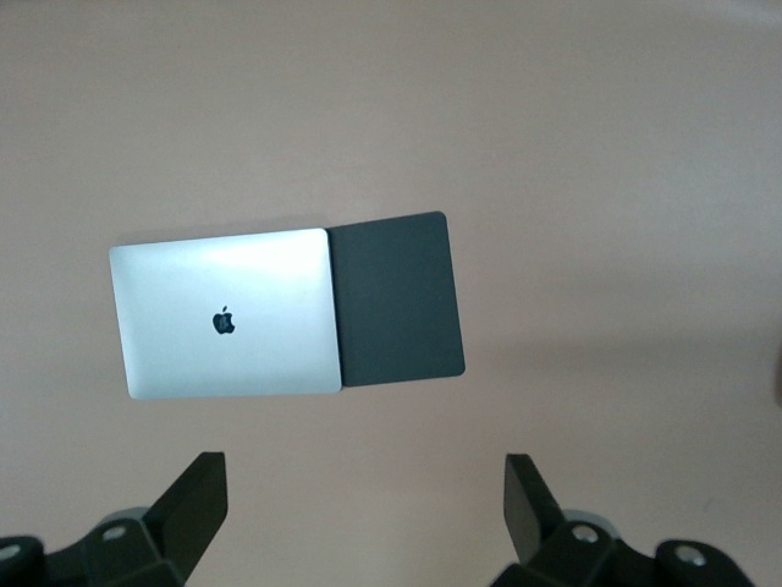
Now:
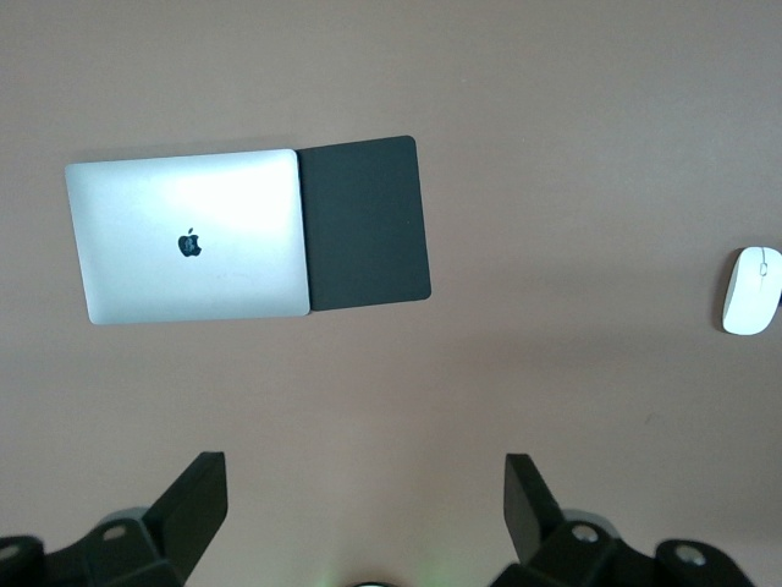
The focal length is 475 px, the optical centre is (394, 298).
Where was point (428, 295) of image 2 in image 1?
[462, 371]
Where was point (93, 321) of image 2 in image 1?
[132, 395]
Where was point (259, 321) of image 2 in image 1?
[291, 396]
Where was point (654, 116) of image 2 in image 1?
[697, 184]
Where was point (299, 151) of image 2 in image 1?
[330, 229]
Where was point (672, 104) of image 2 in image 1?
[717, 171]
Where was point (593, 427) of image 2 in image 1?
[644, 512]
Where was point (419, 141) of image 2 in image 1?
[450, 216]
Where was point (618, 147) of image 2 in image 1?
[660, 217]
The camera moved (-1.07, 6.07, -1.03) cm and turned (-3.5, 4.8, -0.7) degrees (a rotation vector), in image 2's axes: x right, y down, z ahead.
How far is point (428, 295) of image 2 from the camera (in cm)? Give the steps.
Match in image 1: (462, 371)
Lens distortion: small
With the camera's turn undone = (462, 371) rotated by (3.5, -4.8, 0.7) degrees = (421, 342)
Shift in y = 342 - 295 = 47 px
Pixels from centre = 342 - 298 = 44 px
Depth = (focal length * move down - pixels from centre * move ahead) / shift = (475 * 6.07 - 44 * (-1.03)) / 47 = (2883.25 - (-45.32)) / 47 = 2928.57 / 47 = 62.3 cm
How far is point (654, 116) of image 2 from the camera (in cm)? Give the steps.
Match in image 1: (697, 184)
Lens distortion: small
With the camera's turn undone = (697, 184) rotated by (3.5, -4.8, 0.7) degrees = (649, 163)
Shift in y = 163 - 116 = 47 px
Pixels from centre = 163 - 298 = -135 px
Depth = (focal length * move down - pixels from centre * move ahead) / shift = (475 * 6.07 - (-135) * (-1.03)) / 47 = (2883.25 - 139.05) / 47 = 2744.2 / 47 = 58.4 cm
